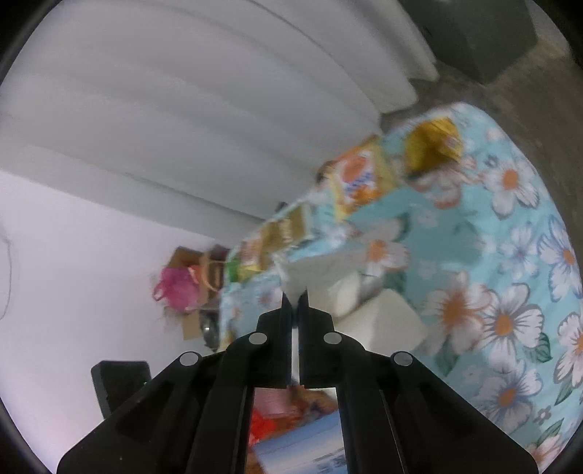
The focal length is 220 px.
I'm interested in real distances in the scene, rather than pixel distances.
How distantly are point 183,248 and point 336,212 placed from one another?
3.808 feet

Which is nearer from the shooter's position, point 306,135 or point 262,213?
point 306,135

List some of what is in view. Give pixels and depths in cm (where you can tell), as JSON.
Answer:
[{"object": "white paper cup", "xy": [386, 325], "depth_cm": 15.9}, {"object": "crumpled white tissue", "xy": [313, 270]}]

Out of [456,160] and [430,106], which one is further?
[430,106]

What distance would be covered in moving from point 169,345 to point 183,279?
51.7 centimetres

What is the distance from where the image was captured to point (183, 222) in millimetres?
1129

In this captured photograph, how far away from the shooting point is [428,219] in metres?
0.180

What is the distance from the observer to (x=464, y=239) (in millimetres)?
149

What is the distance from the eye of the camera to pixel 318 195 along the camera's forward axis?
33.3 cm

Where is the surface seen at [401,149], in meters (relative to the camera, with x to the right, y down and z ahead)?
(0.124, -0.105, 0.224)

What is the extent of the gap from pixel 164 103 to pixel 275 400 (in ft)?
3.383

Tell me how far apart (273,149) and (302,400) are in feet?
3.195

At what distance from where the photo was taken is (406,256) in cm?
18.6

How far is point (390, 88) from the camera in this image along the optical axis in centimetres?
70.5

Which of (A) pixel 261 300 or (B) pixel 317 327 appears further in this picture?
(A) pixel 261 300

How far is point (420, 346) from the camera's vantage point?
15.1 cm

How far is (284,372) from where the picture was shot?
67 mm

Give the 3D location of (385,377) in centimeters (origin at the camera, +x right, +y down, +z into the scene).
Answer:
(3.1, 4.6, 6.2)
